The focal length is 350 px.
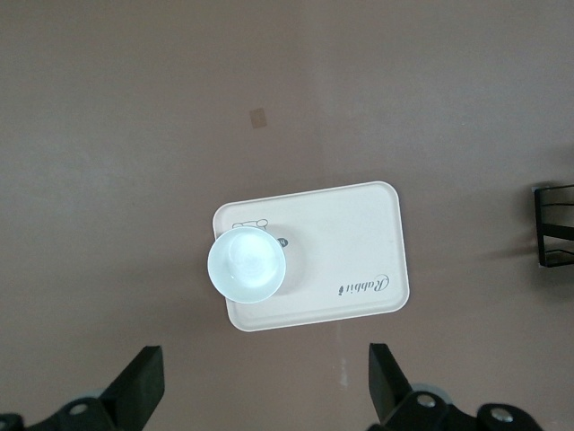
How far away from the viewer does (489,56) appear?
1.789 feet

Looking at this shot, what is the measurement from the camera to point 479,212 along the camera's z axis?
570mm

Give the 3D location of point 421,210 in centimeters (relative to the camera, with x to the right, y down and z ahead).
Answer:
(21.6, -1.5, 57.1)

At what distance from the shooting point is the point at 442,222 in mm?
572

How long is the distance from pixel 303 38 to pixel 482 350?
1.966 feet

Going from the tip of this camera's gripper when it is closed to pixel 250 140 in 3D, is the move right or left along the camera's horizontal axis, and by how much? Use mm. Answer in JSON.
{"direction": "left", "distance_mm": 53}

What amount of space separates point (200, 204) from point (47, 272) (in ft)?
0.964

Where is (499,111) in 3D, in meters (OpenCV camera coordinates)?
(0.336, -0.173, 0.553)

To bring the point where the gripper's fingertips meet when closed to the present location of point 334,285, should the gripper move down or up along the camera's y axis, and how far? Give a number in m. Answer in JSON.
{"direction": "down", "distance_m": 0.049}

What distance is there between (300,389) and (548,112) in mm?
613

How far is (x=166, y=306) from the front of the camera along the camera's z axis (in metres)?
0.593

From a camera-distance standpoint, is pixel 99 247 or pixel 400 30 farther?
pixel 99 247

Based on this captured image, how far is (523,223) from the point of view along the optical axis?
0.570m

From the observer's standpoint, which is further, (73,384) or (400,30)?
(73,384)

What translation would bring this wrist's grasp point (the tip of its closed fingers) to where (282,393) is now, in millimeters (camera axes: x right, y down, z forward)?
(-2, 242, 439)

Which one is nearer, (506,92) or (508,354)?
(506,92)

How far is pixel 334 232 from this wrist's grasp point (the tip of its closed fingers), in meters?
0.421

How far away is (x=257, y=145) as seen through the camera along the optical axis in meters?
0.565

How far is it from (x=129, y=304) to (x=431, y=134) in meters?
0.580

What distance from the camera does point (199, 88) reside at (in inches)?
21.98

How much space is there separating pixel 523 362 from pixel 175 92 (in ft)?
2.426

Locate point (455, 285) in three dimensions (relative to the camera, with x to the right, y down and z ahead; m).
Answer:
(0.278, 0.112, 0.582)

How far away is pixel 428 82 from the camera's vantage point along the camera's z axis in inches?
21.68

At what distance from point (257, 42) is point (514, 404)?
74.7 cm

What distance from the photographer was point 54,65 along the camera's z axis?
559mm
